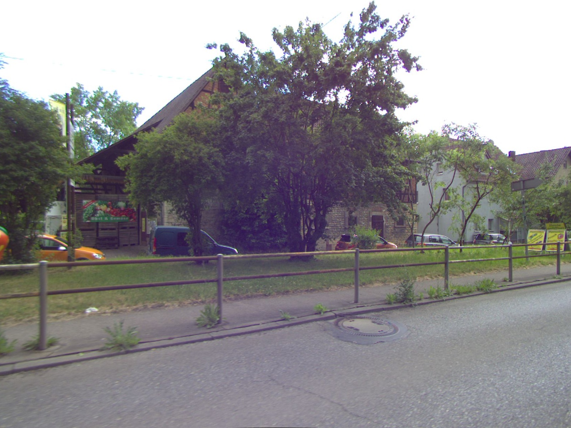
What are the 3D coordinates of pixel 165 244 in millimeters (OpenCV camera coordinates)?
(-4964, 1232, 14427)

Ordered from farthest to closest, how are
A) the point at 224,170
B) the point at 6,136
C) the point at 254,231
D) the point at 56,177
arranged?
1. the point at 254,231
2. the point at 224,170
3. the point at 56,177
4. the point at 6,136

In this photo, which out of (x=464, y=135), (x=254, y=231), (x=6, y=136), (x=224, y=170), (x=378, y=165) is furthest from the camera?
(x=254, y=231)

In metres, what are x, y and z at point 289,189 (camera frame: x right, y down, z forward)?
(0.16, -0.82, 12.18)

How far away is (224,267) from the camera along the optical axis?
8.95 meters

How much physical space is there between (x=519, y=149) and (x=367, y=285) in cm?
4798

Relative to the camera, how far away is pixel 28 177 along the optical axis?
733 cm

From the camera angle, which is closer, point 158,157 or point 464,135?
point 158,157

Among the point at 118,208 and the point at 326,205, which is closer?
the point at 326,205

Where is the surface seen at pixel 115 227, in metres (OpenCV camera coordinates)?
(-10.94, 0.80, 22.38)

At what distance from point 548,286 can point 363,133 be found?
547cm

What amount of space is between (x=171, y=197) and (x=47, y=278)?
3148 millimetres

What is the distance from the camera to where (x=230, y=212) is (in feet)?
68.8

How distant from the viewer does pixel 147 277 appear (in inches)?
291

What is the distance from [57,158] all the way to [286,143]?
6.23m

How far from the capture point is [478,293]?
7.37m

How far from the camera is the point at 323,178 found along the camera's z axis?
1159 centimetres

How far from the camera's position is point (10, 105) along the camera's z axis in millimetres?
7528

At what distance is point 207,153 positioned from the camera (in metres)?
9.37

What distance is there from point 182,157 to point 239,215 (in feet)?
39.1

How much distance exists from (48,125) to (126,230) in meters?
16.0

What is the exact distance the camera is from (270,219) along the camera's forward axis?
2114cm

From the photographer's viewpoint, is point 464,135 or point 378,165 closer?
point 378,165
